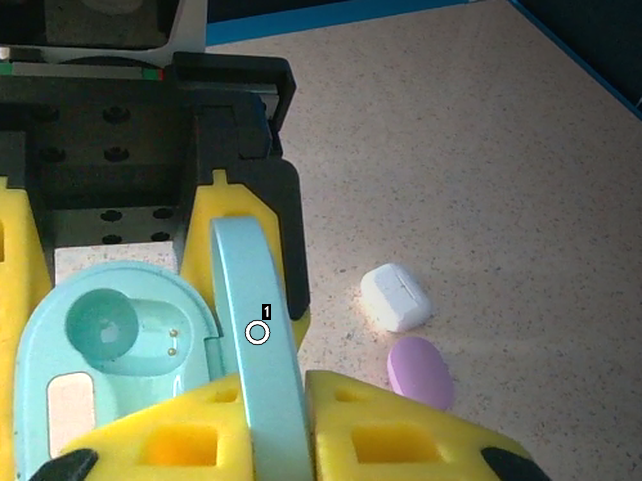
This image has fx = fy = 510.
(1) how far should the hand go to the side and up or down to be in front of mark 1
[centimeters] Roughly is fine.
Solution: left: 0 cm and up: 2 cm
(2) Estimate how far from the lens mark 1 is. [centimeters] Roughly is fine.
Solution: 8 cm
